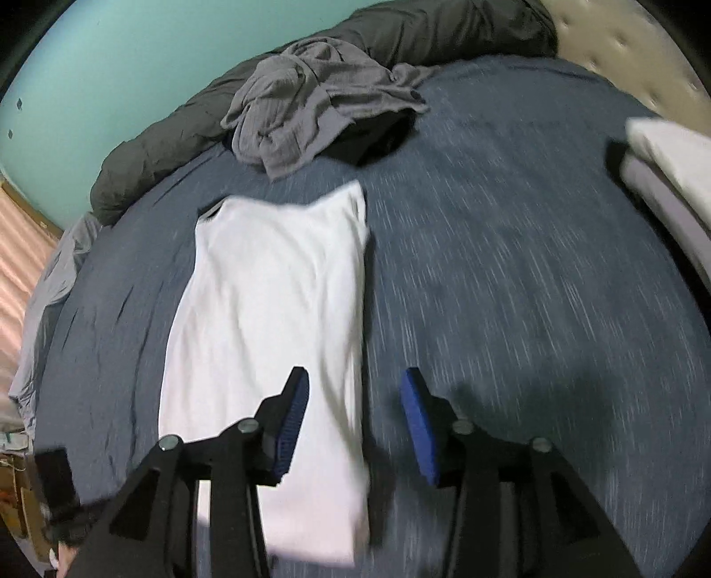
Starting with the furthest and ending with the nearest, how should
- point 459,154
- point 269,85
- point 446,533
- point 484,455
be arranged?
1. point 269,85
2. point 459,154
3. point 446,533
4. point 484,455

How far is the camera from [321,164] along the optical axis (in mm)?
373

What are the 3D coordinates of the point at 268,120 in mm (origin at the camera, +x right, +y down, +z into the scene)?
(-157, -342, 398)

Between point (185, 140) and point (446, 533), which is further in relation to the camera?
point (185, 140)

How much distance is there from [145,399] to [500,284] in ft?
1.396

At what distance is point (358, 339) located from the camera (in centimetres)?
20.3

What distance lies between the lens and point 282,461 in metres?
0.074

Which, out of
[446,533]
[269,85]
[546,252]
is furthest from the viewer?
[269,85]

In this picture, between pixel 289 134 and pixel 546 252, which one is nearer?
pixel 546 252

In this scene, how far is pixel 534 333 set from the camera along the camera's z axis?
6.43 inches

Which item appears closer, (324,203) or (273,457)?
(273,457)

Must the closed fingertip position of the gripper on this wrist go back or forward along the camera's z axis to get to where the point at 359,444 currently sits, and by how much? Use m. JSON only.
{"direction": "forward", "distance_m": 0.032}

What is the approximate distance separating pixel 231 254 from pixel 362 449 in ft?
0.754

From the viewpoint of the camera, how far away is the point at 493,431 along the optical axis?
5.74 inches

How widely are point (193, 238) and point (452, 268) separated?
42.3 centimetres

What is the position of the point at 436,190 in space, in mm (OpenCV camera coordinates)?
(87, -125, 266)

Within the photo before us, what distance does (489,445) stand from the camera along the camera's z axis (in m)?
0.068

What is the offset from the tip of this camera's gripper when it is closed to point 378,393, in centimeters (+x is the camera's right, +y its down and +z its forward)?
(1.6, 2.4, 6.0)

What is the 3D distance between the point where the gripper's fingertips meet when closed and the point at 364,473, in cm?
6.3

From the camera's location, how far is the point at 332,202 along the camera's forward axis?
0.290 m

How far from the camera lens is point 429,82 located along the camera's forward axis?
43.3cm

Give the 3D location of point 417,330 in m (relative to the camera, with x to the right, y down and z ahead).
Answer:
(0.047, 0.017, 0.201)

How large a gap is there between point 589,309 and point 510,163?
197 mm

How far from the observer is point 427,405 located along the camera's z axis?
9.2 centimetres

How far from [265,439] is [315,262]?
18.2 centimetres

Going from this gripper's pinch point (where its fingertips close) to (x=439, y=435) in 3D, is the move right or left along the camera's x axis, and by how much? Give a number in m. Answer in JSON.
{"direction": "right", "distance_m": 0.026}

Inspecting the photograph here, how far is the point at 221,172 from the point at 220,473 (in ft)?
2.109
